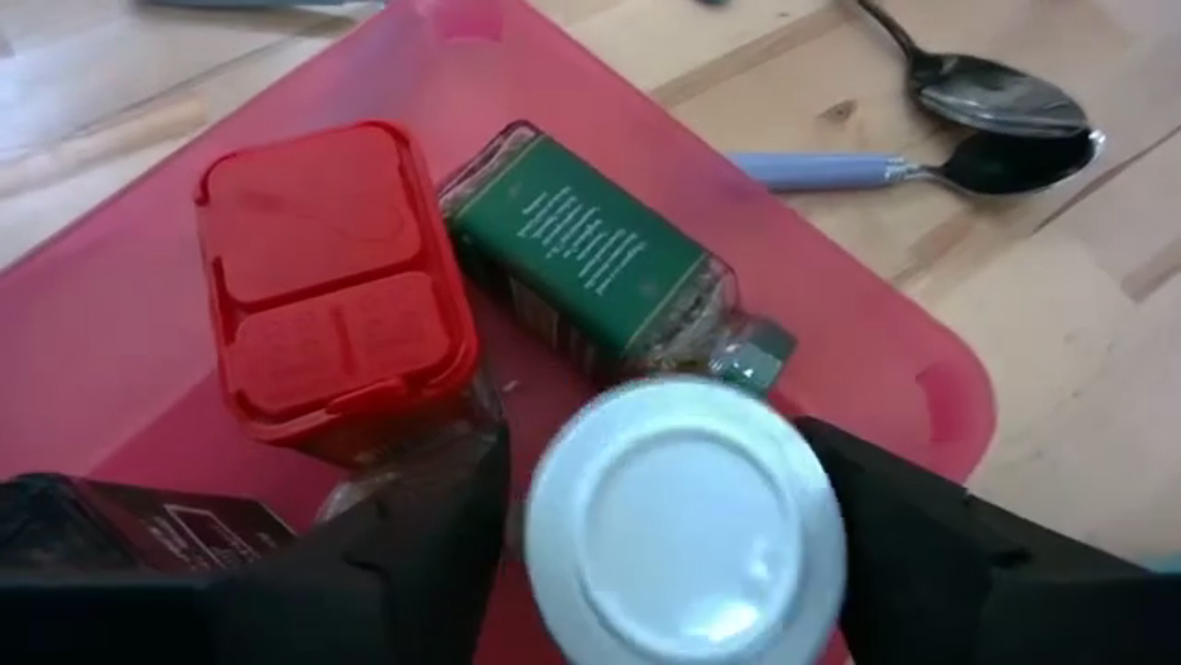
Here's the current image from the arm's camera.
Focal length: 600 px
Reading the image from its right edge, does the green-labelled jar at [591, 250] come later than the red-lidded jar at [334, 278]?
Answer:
No
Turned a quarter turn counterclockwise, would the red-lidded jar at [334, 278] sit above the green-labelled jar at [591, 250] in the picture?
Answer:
No
